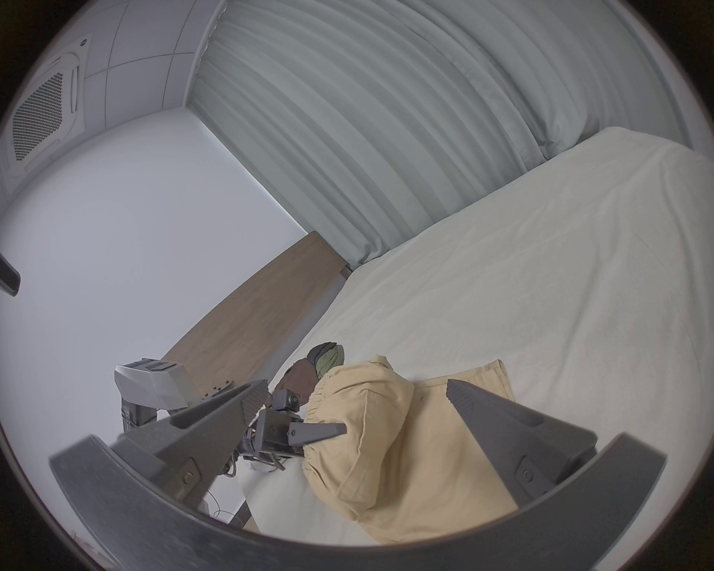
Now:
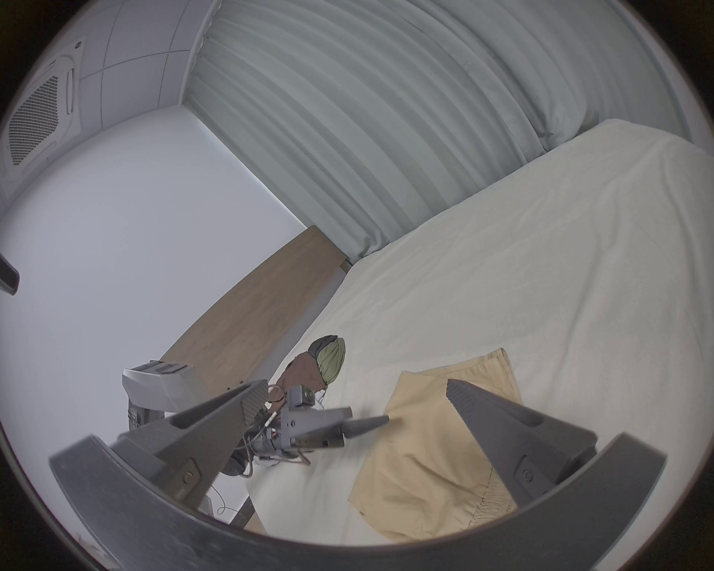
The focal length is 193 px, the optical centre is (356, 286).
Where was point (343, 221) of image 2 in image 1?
[343, 227]
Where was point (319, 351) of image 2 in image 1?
[318, 358]
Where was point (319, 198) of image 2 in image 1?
[321, 204]
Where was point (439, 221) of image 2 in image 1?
[439, 229]
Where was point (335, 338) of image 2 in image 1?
[334, 345]
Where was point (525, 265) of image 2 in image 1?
[524, 276]
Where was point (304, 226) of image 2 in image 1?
[304, 232]
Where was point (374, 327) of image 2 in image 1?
[373, 335]
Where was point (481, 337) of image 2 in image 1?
[479, 348]
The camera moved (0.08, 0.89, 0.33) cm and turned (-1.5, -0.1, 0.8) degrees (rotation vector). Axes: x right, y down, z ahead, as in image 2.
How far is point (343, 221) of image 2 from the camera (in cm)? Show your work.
Same point in image 1: (343, 227)
Lens distortion: small
With the camera's turn undone = (343, 227) rotated by (1.5, 0.1, -0.8) degrees = (342, 222)
Disparity in x = 342 − 343 = -1 px, too small to triangulate
Depth by eye ≈ 137.5 cm
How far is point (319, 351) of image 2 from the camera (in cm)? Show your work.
Same point in image 1: (318, 358)
Lens distortion: small
With the camera's turn undone = (318, 358) rotated by (1.5, 0.1, -0.8) degrees = (320, 353)
Disparity in y = 353 − 351 = 2 px, too small to triangulate
Depth by eye ≈ 64.7 cm
